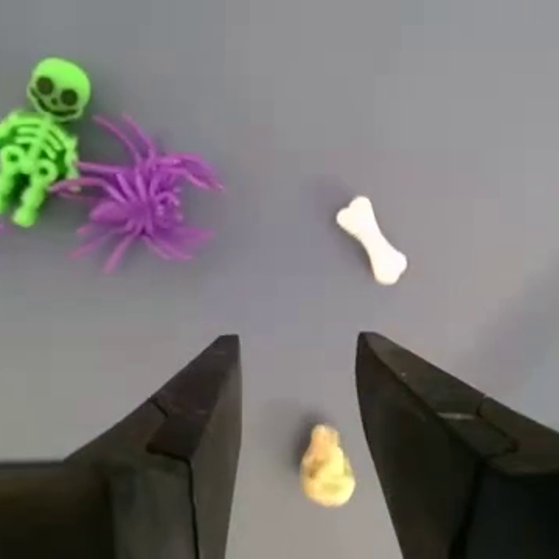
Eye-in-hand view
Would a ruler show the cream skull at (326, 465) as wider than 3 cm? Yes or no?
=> no
